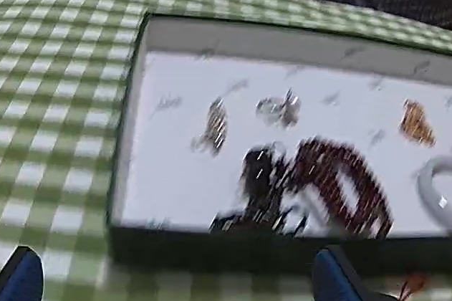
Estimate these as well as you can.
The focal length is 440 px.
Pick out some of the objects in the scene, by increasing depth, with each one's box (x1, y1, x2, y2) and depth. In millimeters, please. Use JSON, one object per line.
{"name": "dark beaded bracelet", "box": [288, 138, 393, 239], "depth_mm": 250}
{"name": "silver jewelry", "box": [192, 97, 228, 156], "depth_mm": 277}
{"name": "small gold jewelry", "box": [400, 100, 436, 146], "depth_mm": 305}
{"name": "silver jewelry", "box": [256, 90, 301, 128], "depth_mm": 305}

